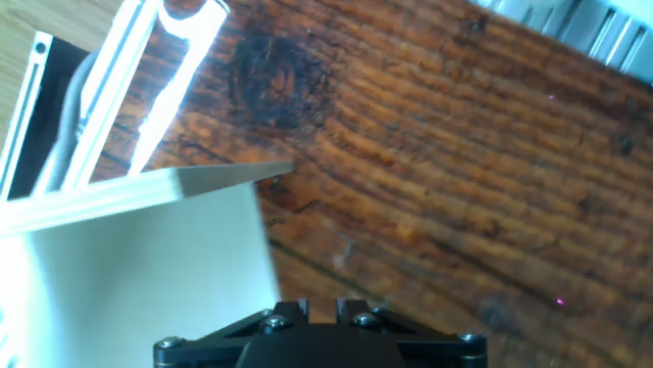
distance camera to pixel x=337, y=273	54 cm
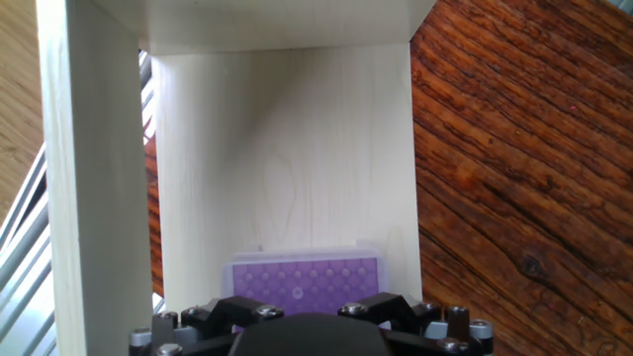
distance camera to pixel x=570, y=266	55 cm
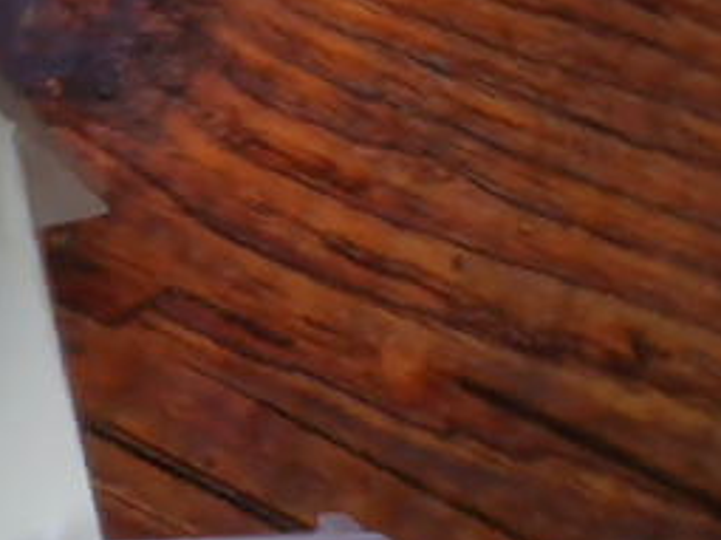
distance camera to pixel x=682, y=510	58 cm
